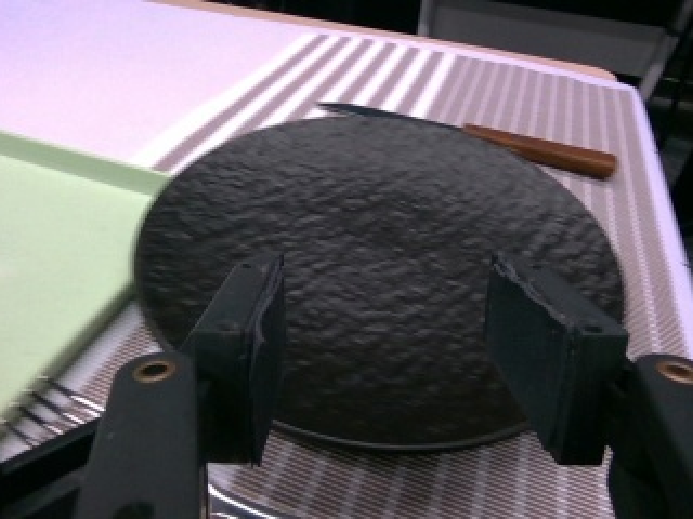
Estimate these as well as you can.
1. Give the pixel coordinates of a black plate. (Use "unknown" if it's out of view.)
(375, 269)
